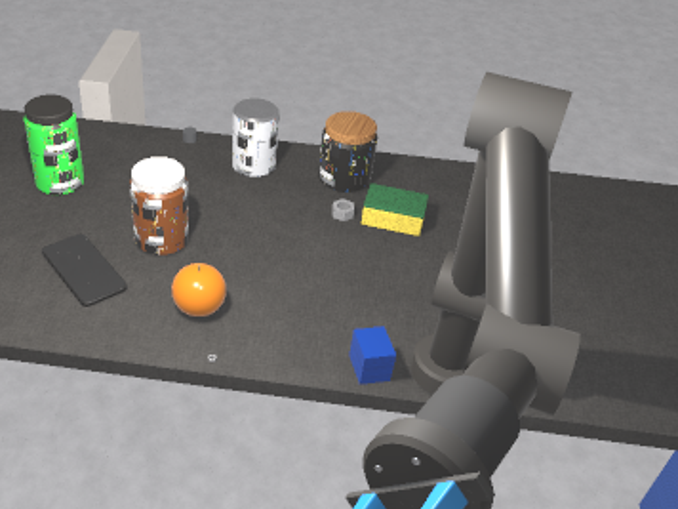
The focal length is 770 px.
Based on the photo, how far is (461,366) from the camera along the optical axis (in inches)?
37.54

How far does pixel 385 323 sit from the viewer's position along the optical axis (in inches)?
41.49

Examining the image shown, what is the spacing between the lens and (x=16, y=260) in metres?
1.067

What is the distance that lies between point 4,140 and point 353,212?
617 mm

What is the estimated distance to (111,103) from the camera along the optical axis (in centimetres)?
250.2

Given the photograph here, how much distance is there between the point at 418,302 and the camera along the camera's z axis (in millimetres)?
1093

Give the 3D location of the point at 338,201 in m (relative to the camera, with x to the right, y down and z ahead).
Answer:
(-0.002, -0.084, 1.229)

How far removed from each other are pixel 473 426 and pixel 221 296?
0.555 m

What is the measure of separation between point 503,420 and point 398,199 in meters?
0.715

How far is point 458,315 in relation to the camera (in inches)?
35.35

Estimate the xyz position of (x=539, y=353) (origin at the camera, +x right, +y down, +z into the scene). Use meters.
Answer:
(0.145, 0.072, 0.575)

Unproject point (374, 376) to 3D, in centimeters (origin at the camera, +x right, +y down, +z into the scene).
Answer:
(4.3, 15.1, 96.1)

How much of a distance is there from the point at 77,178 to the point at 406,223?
1.703ft

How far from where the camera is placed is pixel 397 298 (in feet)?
3.591

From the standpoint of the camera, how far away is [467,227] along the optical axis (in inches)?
30.92

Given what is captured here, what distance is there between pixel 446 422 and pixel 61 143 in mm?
841

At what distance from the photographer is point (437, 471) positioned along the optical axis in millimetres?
471
